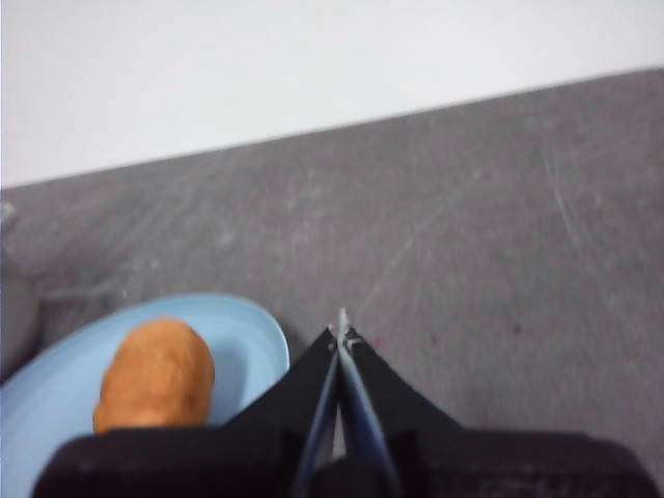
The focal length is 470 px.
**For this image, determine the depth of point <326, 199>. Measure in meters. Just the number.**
0.524

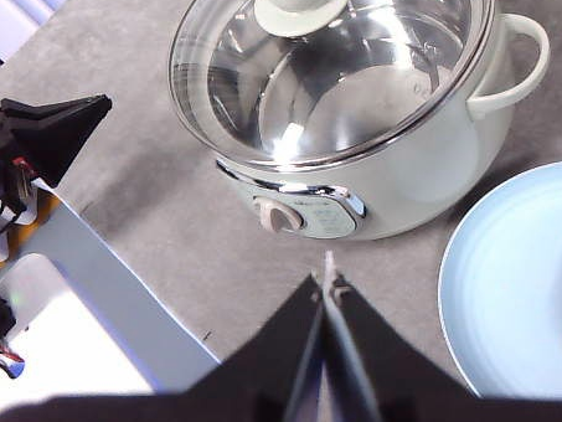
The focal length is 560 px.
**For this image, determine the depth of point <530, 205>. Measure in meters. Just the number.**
0.402

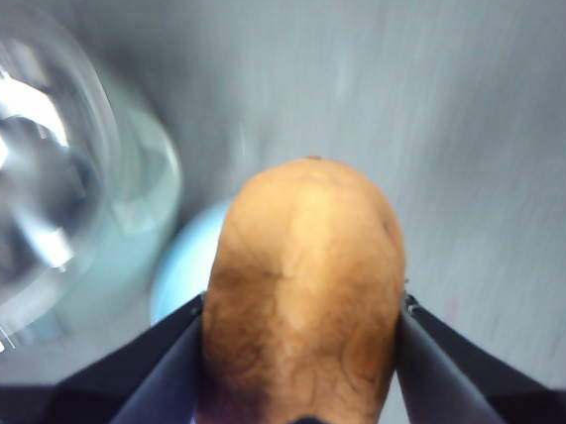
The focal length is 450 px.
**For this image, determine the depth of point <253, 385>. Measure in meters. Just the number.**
0.100

